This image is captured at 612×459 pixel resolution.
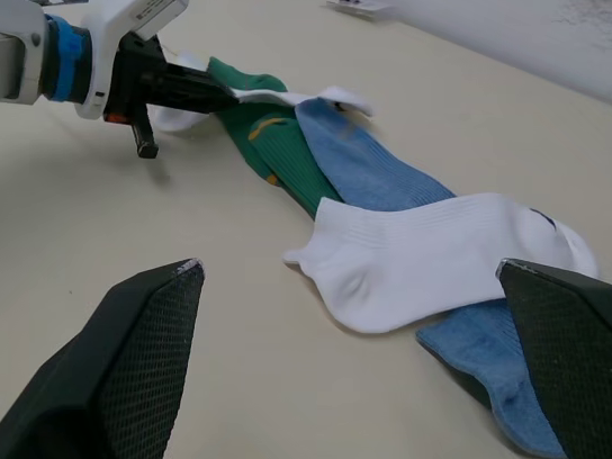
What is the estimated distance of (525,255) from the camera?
303 millimetres

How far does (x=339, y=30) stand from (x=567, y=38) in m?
0.33

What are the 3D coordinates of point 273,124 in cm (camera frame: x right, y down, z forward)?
(-2.7, -9.0, 37.7)

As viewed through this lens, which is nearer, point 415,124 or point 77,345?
point 77,345

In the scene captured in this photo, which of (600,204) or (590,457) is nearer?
(590,457)

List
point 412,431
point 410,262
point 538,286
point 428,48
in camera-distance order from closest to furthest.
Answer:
point 538,286 < point 412,431 < point 410,262 < point 428,48

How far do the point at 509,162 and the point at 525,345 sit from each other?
37.3 centimetres

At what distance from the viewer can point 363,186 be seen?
0.34 m

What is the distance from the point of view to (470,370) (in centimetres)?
22.5

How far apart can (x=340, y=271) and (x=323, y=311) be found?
0.03 meters

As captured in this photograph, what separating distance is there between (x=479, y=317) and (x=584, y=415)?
0.664 feet

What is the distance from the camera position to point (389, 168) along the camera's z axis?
36.5 cm

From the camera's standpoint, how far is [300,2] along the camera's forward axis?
2.544ft

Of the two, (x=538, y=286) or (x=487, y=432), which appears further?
(x=487, y=432)

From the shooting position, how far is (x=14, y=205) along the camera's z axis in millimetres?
298

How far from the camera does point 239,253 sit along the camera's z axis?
0.29 m

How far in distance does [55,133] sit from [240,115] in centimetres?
15.5

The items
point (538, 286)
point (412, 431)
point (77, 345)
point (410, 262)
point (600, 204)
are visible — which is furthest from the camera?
point (600, 204)

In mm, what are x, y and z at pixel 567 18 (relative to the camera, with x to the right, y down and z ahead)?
(363, -293, 592)

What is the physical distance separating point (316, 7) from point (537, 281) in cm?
78.4

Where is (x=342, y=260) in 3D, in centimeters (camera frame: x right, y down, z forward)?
(2.3, 2.0, 28.3)

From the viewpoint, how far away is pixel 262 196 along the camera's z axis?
1.112ft

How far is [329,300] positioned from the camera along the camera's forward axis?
0.853 feet
